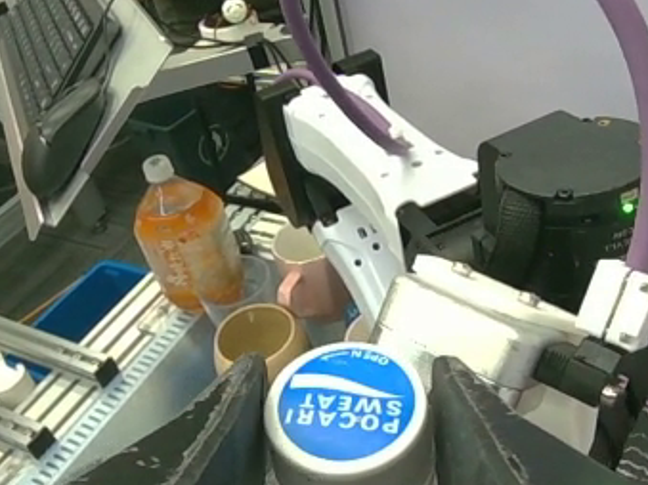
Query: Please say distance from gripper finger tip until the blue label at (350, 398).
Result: ~0.020 metres
